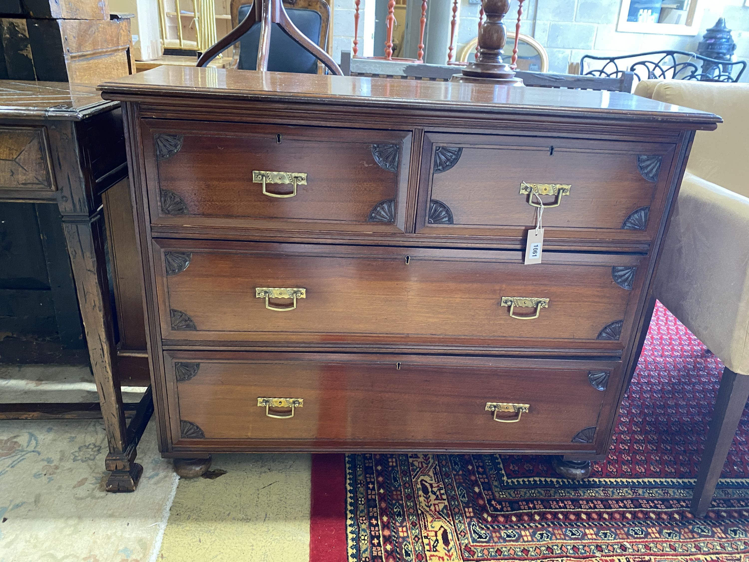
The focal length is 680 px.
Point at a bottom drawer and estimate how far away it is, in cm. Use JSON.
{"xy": [389, 404], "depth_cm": 141.1}
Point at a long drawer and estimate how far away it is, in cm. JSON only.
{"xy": [394, 296], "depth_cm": 131.0}
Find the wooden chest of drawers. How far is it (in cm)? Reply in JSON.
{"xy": [392, 260], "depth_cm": 127.9}
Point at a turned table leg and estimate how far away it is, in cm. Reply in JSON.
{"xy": [101, 343], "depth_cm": 134.1}
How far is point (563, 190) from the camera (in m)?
1.25
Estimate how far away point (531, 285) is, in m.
1.32
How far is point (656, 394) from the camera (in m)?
1.88
